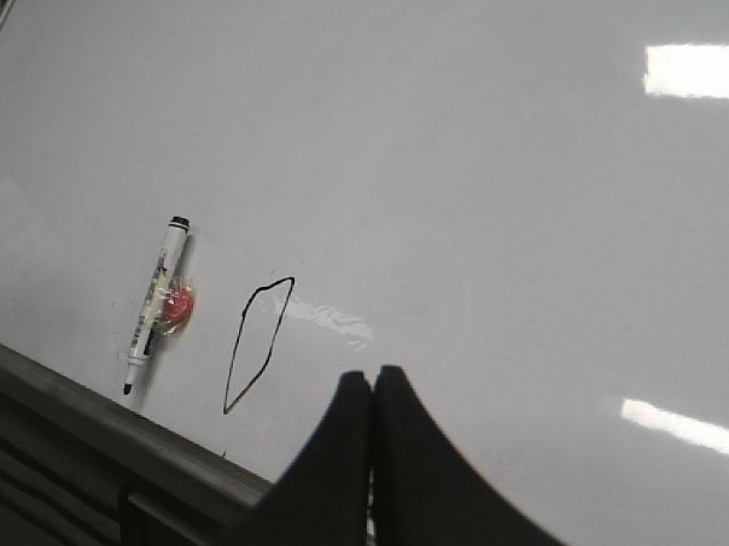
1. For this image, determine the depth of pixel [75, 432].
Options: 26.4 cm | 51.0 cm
51.0 cm
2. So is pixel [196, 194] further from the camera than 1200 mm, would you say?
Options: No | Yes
No
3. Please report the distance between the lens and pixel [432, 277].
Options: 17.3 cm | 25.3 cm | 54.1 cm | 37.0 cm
37.0 cm
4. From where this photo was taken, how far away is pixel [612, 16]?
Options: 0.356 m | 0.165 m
0.356 m
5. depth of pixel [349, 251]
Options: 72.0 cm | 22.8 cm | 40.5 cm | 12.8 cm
40.5 cm
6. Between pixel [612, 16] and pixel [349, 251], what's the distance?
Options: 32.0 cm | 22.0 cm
22.0 cm
